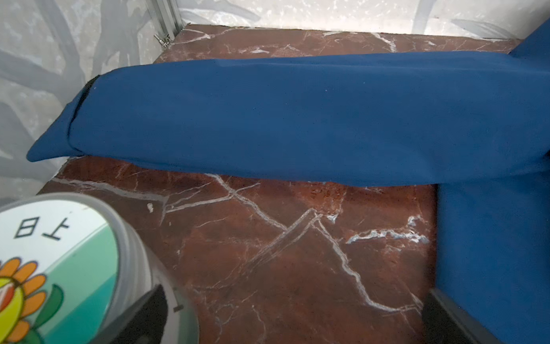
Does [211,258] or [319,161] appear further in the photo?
[319,161]

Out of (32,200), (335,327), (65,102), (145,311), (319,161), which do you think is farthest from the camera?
(65,102)

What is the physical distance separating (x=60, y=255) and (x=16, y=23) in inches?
10.89

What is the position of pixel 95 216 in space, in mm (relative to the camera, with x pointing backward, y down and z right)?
(-109, 16, -68)

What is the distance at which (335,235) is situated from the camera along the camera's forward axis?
0.19m

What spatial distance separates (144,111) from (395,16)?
358mm

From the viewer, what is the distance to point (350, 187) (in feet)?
0.69

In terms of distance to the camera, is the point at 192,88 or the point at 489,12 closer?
the point at 192,88

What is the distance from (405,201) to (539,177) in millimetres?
101

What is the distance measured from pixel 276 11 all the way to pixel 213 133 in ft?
0.88

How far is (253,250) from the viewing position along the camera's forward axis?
18.7 centimetres

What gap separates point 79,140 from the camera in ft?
0.75

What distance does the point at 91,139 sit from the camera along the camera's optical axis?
22.9cm

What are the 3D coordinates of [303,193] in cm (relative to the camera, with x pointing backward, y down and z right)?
(-21.1, 1.6, 2.4)

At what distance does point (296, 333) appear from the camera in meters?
0.16

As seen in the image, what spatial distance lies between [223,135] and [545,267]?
23.5 cm

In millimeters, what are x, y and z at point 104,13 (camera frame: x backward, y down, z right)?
(-341, -189, -215)

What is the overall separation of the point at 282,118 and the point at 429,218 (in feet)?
0.45

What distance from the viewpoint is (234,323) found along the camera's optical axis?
6.39 inches

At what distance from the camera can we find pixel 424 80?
197 mm

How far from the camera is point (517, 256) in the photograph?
6.23 inches

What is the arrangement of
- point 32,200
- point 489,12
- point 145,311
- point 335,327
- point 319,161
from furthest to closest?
point 489,12
point 319,161
point 335,327
point 32,200
point 145,311

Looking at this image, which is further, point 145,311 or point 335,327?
point 335,327
